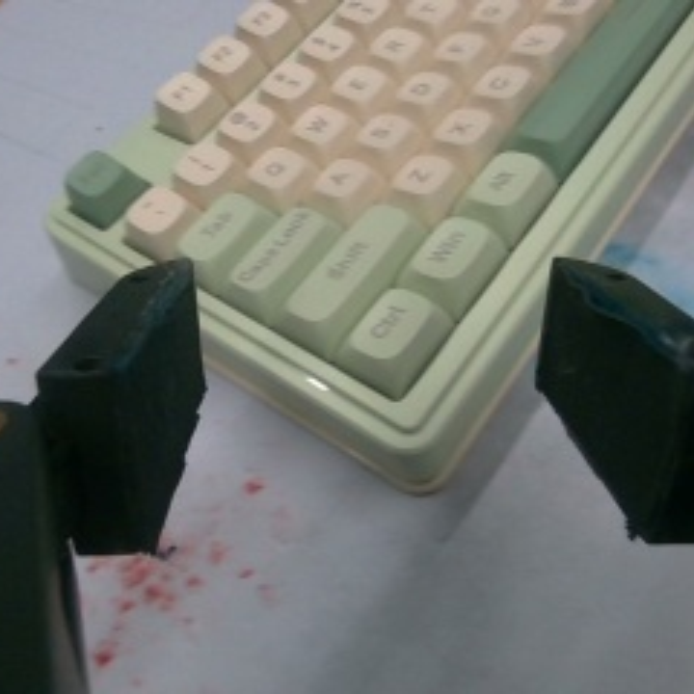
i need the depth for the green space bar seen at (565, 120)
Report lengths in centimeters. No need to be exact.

~16 cm

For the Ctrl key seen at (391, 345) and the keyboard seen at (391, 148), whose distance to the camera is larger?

the keyboard

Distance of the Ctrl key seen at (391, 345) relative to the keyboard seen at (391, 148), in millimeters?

~60 mm

